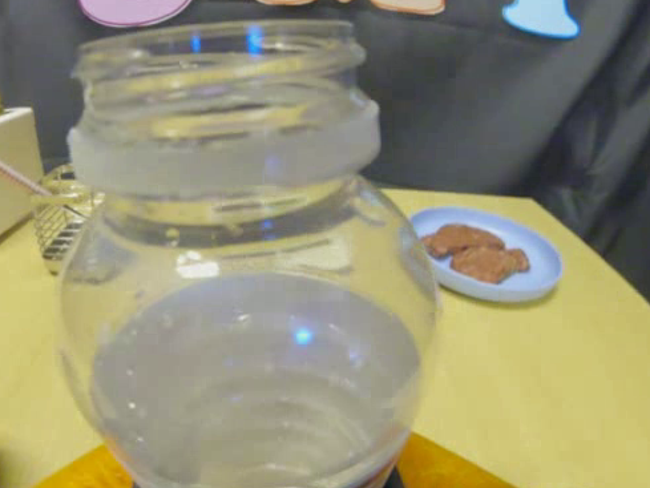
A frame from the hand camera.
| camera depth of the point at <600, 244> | 31.3 in |
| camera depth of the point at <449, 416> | 11.0 in |
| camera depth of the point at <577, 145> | 28.9 in |
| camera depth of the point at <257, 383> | 2.4 in |
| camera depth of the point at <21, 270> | 15.4 in |
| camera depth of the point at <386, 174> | 32.8 in |
